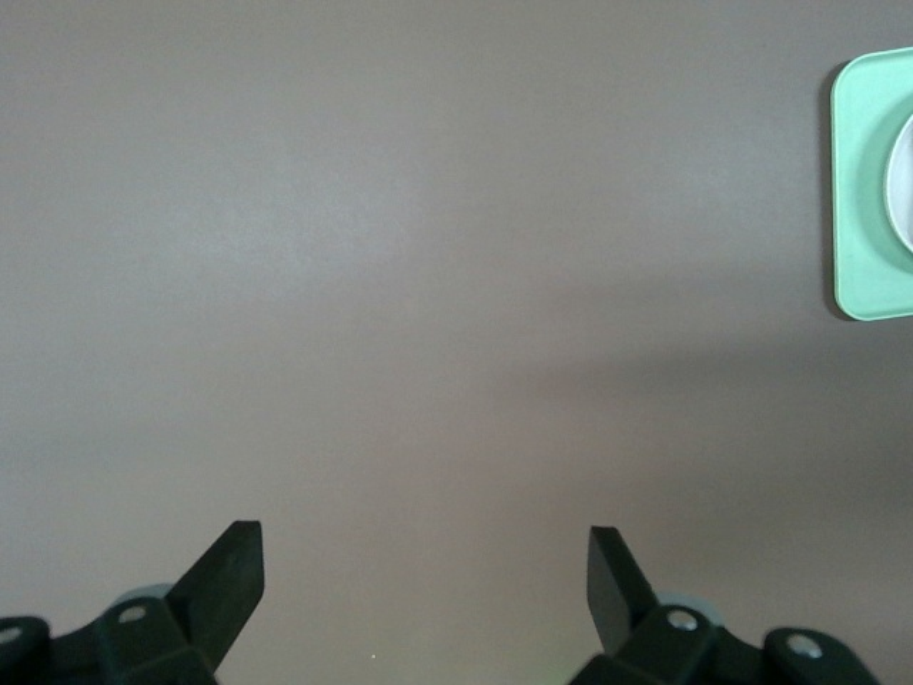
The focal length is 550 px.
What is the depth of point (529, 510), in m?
0.619
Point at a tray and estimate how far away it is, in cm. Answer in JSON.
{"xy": [863, 187], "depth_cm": 56.1}
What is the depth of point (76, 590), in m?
0.638
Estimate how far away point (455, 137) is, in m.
0.558
